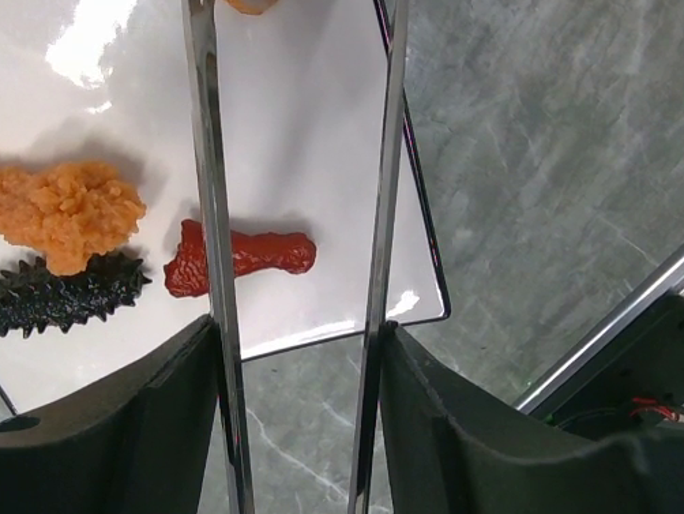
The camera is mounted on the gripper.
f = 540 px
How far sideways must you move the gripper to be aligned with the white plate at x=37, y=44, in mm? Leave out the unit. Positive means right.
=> -93
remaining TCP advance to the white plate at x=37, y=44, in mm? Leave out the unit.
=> 92
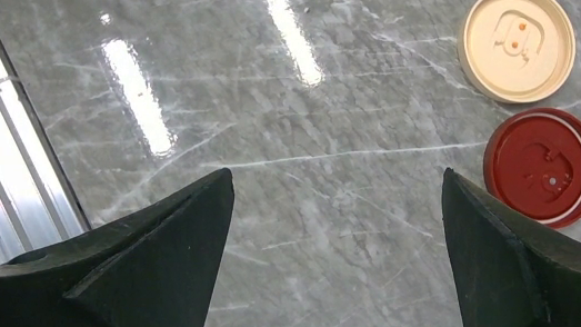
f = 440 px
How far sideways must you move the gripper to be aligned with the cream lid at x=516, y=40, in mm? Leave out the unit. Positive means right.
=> 170
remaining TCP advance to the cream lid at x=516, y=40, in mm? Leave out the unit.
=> 267
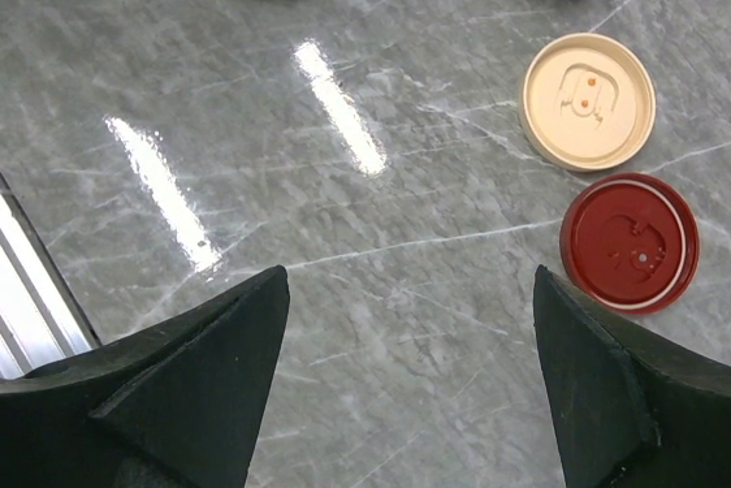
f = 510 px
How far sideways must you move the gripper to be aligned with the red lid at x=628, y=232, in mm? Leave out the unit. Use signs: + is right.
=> 177
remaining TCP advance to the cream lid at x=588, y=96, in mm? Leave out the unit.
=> 283
